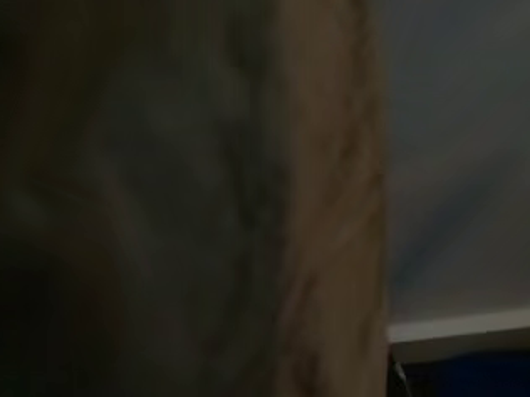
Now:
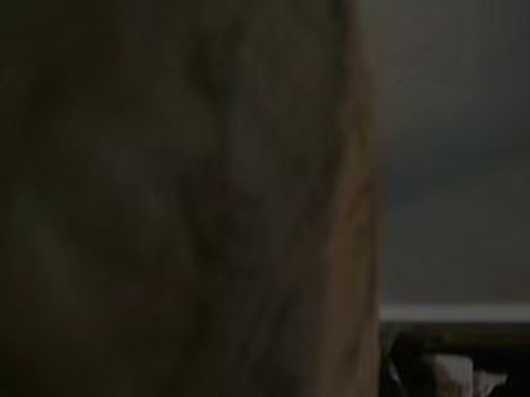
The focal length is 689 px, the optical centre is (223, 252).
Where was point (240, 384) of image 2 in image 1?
on the gripper
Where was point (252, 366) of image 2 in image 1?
on the gripper
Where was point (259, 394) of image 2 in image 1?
on the gripper
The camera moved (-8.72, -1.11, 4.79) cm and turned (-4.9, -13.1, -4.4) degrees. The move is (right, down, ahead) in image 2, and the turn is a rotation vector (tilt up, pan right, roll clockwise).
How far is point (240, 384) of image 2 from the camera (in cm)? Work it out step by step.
In image 1: it moves with the camera, so can't triangulate
Depth by eye ~ 7.8 cm
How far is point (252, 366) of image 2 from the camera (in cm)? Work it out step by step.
In image 1: it moves with the camera, so can't triangulate
Depth by eye ~ 8.0 cm
